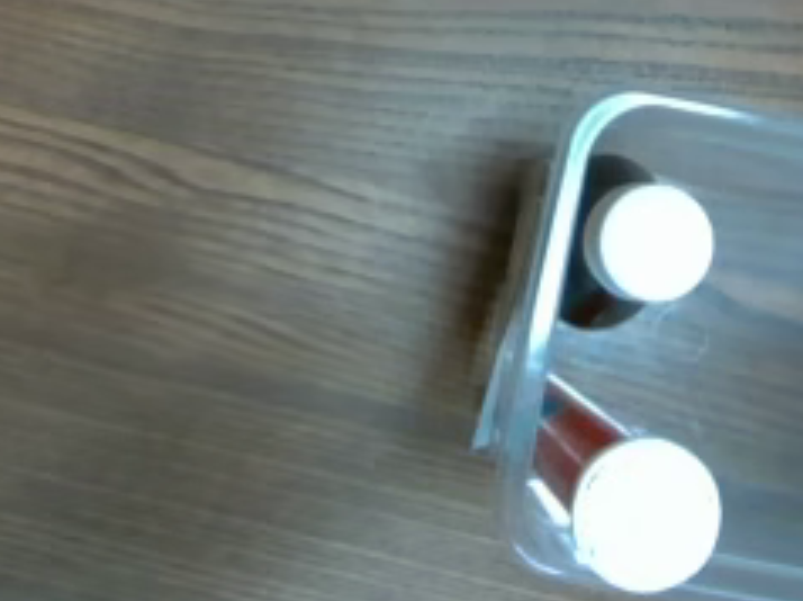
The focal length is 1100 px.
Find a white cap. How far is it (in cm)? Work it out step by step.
Pixel: (649, 491)
Edges: (646, 440), (646, 592)
Span in pixels = 592 - 440 = 152 px
Physical span ≈ 3.4 cm
Distance = focal length × physical span / span in pixels = 1100 × 3.4 / 152 = 24.6 cm
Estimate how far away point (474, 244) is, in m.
0.387
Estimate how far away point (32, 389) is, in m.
0.373
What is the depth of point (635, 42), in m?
0.396
